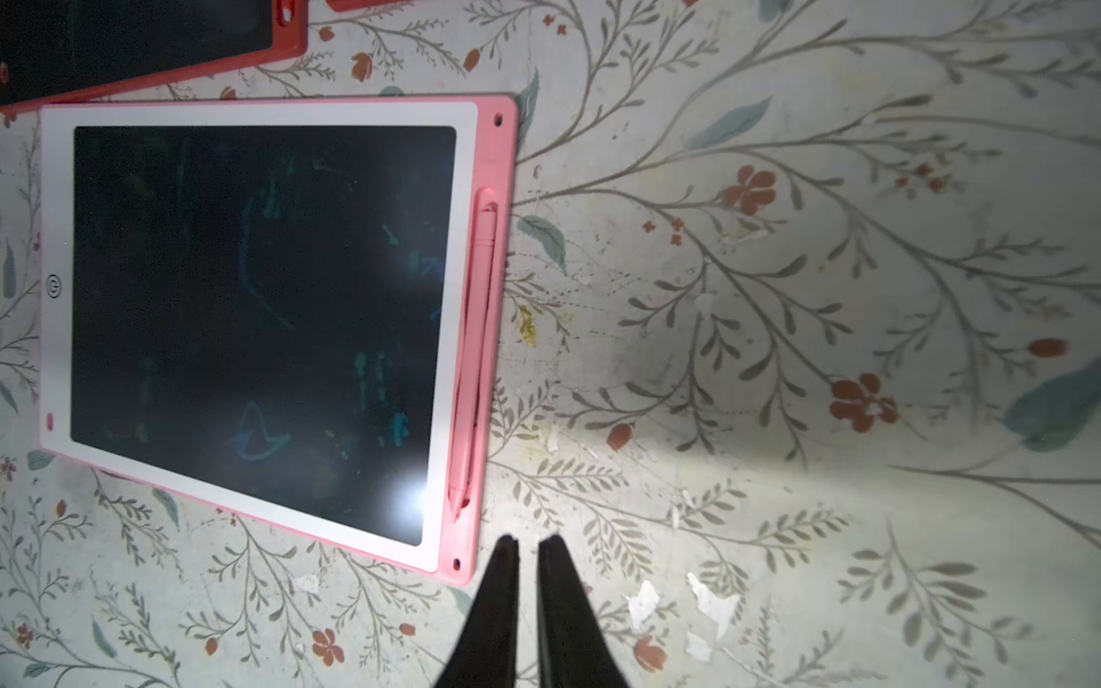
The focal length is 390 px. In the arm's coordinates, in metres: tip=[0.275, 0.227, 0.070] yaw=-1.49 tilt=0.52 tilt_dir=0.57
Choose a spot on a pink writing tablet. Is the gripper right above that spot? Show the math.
Pink writing tablet: at (262, 113)
Going straight down, the gripper lands at: (575, 473)
Offset right in the picture ≈ -0.146 m
Offset up in the picture ≈ 0.146 m
Picture right, in the arm's axes = (cos(yaw), sin(yaw)) = (cos(-1.49), sin(-1.49)) = (0.081, -0.997)
Picture up, in the arm's axes = (-sin(yaw), cos(yaw)) = (0.997, 0.081)
Move = offset right × picture right + offset up × picture up = -0.146 × (0.081, -0.997) + 0.146 × (0.997, 0.081) = (0.134, 0.157) m
New position = tip + move = (0.275, 0.227) + (0.134, 0.157) = (0.409, 0.384) m
Distance to move = √(0.134² + 0.157²) = 0.206 m
Lined up (within 0.02 m)? 0.206 ≥ 0.02, so no
